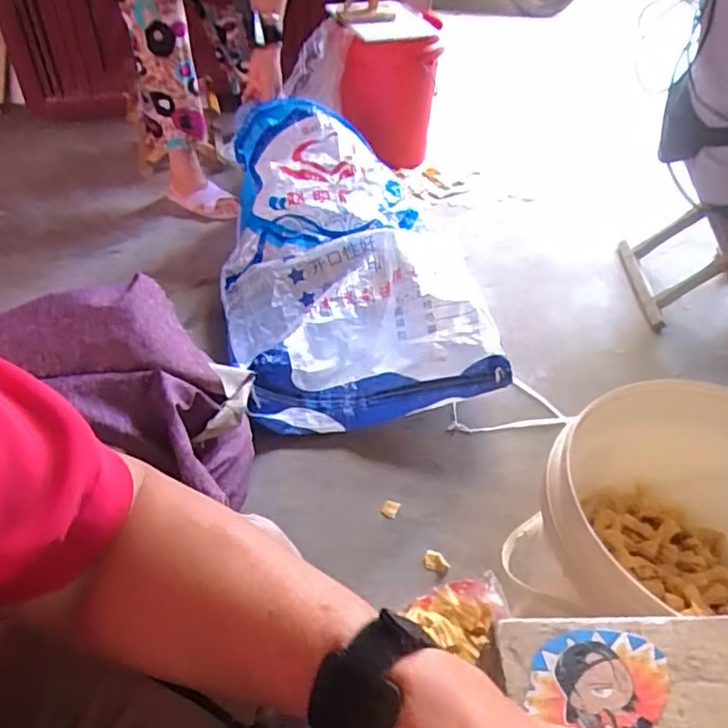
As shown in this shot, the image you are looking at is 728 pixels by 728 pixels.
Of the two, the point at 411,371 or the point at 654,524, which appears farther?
the point at 411,371

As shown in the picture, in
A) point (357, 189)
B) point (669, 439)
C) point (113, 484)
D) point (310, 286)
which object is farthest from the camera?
point (357, 189)

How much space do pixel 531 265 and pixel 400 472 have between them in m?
0.719

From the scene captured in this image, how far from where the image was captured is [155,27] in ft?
4.099

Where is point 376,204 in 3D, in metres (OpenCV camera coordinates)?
(0.027, -0.337, 1.288)

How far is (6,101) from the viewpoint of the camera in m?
1.969

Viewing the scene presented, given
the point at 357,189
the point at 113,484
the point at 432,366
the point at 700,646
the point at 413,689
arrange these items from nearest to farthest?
the point at 413,689
the point at 113,484
the point at 700,646
the point at 432,366
the point at 357,189

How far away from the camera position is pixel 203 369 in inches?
30.66

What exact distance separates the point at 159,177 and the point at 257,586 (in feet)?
5.121

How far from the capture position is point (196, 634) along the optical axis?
26.7cm

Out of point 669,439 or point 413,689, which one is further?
point 669,439

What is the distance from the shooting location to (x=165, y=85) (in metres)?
1.344

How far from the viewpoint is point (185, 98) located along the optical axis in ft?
4.537

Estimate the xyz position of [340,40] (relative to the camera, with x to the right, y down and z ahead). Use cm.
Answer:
(-5.8, -78.8, 147.9)

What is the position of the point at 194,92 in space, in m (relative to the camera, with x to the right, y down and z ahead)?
(-0.391, -0.625, 1.396)

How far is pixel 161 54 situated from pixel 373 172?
0.516 metres

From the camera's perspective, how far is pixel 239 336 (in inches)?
43.67

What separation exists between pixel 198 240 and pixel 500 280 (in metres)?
0.730

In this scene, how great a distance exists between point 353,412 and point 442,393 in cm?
15.2

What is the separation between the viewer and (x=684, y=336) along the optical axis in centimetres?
131.2

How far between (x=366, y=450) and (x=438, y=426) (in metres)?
0.137

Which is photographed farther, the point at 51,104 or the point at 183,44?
the point at 51,104

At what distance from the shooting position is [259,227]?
1.245m
